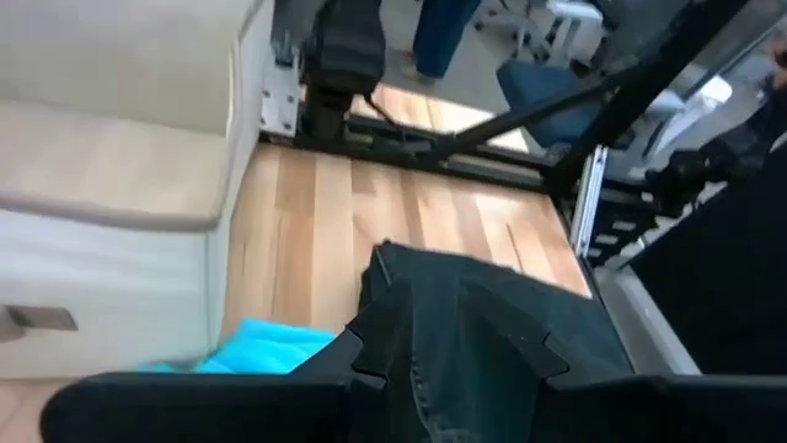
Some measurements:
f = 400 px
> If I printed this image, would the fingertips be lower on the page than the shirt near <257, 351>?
No.
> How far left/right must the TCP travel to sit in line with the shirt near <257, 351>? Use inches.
For the fingers to line up with the shirt near <257, 351>, the hand should shift 4.3 in left.
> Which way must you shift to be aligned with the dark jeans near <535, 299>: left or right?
Measured against the claw, the dark jeans near <535, 299> lies right.
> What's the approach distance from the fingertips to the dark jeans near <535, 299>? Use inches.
Depth-wise, along the approach, the dark jeans near <535, 299> lies in front of the fingers by 10.2 in.
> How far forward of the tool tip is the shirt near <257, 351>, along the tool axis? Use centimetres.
Projected onto the approach axis, the distance from the fingertips to the shirt near <257, 351> comes to 13.6 cm.
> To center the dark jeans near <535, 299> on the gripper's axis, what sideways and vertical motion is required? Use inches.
In gripper coordinates, pointing the fingers straight at the dark jeans near <535, 299> calls for a shift of 5.1 in right and 6.1 in down.
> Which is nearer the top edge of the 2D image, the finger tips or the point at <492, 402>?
The finger tips are closer to the top edge than the point at <492, 402>.
